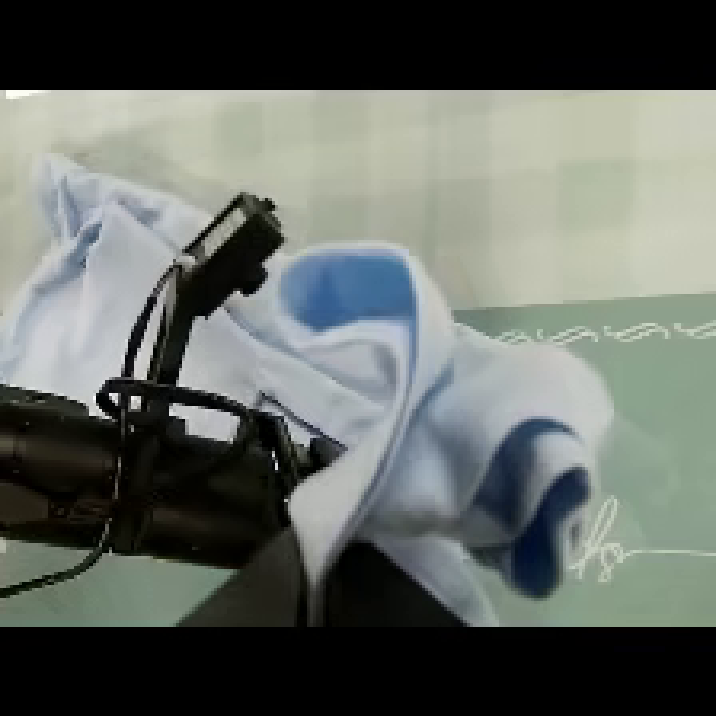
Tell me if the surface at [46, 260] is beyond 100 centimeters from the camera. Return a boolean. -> False
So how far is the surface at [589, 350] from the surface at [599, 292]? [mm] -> Around 33 millimeters
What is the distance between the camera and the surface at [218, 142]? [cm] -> Around 52.5 centimeters
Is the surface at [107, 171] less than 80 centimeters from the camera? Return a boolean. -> True
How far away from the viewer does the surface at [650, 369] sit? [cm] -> Around 39.5 centimeters
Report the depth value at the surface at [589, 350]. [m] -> Around 0.409 meters
